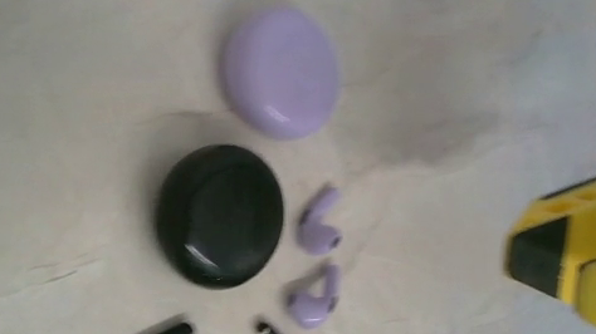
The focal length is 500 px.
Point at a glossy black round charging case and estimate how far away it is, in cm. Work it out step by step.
Pixel: (221, 214)
Endpoints: (172, 262), (268, 166)
Apparent size = sqrt((268 - 172)^2 + (262 - 166)^2) = 136 px
Physical size: about 4.7 cm
Depth = focal length * physical size / apparent size = 500 * 4.7 / 136 = 17.3 cm
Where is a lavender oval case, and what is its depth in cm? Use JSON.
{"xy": [281, 73], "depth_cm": 17.5}
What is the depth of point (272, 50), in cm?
17.4
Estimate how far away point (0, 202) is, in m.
0.137
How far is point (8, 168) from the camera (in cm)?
13.9
